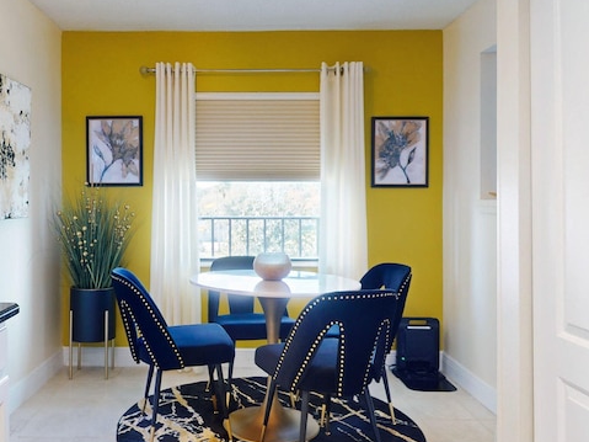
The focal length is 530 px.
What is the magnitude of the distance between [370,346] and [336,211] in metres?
1.86

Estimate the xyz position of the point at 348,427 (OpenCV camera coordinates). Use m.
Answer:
(0.30, 1.18, 3.10)

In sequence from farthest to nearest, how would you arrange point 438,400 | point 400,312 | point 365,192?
point 365,192 > point 438,400 > point 400,312

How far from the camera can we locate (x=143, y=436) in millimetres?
2913

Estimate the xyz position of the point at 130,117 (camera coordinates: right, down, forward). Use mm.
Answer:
(-1311, -828, 4118)

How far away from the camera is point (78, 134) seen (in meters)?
4.10

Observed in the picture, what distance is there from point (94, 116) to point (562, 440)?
3.74 metres

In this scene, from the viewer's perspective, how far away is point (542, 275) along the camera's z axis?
167 centimetres

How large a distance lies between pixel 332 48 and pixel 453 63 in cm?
94

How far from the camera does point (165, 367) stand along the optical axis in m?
2.72

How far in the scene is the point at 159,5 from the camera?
3.55 metres

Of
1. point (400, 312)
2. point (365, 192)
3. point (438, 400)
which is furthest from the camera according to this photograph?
point (365, 192)

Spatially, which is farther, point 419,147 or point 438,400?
point 419,147

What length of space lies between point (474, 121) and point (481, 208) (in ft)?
2.02

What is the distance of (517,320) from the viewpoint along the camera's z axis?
1.76 metres

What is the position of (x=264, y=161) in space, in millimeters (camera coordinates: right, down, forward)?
(-241, -477, 4232)

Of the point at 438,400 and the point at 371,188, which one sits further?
the point at 371,188

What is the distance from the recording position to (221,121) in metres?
4.19

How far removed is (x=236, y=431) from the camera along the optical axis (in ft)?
9.67

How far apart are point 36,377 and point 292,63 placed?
301 centimetres

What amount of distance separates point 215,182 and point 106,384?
1.74 metres

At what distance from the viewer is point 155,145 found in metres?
4.06
